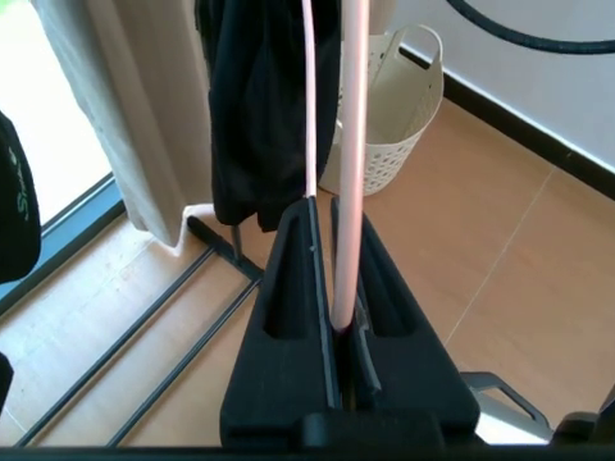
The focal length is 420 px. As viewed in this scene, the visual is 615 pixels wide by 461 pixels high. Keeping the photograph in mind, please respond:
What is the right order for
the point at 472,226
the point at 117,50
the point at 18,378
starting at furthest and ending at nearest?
the point at 472,226
the point at 18,378
the point at 117,50

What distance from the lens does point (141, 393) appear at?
3.354ft

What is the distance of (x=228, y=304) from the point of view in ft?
3.771

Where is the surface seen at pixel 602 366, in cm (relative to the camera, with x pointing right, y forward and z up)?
(79.7, 114.3, -36.9)

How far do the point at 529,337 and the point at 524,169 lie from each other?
0.580 meters

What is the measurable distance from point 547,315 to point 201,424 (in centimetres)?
99.0

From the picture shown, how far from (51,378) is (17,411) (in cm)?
10.1

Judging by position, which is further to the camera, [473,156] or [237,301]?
[473,156]

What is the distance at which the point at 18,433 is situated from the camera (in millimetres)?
958

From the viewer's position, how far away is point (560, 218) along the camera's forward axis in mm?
1351

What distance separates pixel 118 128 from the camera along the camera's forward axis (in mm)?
699

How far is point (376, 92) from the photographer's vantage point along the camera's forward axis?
132.6 centimetres

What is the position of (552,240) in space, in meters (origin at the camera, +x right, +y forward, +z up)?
(0.762, 1.314, -0.030)

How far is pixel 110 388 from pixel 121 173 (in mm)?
558

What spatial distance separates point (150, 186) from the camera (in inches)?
34.78

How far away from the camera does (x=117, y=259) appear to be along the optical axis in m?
1.181

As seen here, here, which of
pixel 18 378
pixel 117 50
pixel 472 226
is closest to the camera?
pixel 117 50

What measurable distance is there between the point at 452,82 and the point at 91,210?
4.163ft

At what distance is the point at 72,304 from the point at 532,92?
1.509 metres

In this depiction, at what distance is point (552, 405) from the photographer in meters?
1.090

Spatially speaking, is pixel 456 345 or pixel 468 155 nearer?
pixel 456 345

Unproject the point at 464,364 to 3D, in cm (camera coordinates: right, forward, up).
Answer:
(42.0, 112.7, -35.9)
